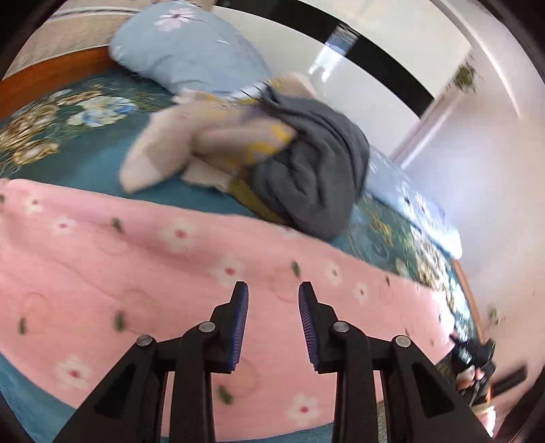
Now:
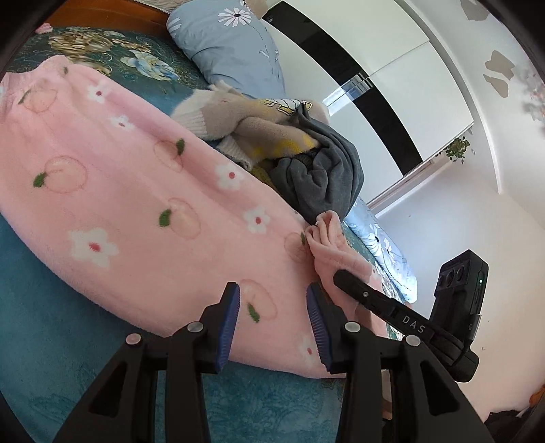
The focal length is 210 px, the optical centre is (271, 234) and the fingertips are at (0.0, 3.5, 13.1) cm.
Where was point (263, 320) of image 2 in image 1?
[239, 399]
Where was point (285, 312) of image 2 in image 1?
[271, 377]
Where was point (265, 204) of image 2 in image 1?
[235, 247]
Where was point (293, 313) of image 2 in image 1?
[283, 374]
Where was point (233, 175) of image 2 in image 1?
[183, 233]
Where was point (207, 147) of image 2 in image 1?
[150, 208]
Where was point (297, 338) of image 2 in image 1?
[286, 404]
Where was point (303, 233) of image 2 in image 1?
[295, 261]
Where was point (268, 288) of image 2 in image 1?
[249, 355]
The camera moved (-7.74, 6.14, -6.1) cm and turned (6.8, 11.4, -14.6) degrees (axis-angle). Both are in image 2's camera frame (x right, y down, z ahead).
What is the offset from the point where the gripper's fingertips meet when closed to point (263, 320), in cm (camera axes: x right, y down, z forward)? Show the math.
Match in image 1: (239, 399)
Lens distortion: too large to triangulate
Depth by eye ≈ 16.5 cm
Right of the camera ≈ -0.7 cm
Down from the camera ≈ 7.1 cm
From the fingertips = (right, down, depth) - fingertips = (-0.7, 7.1, 16.5) - (0.0, 3.5, 13.1) = (-0.7, 3.6, 3.4) cm
Would closing now pinch that exact spot? no
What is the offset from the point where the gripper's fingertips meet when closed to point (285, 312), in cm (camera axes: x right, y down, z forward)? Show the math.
Match in image 1: (271, 377)
Lens distortion: too large to triangulate
Depth by eye ≈ 19.0 cm
Right of the camera ≈ 1.4 cm
Down from the camera ≈ 7.4 cm
From the fingertips = (right, down, depth) - fingertips = (1.4, 7.4, 19.0) - (0.0, 3.5, 13.1) = (1.4, 3.9, 5.9) cm
Would closing now pinch that exact spot? no
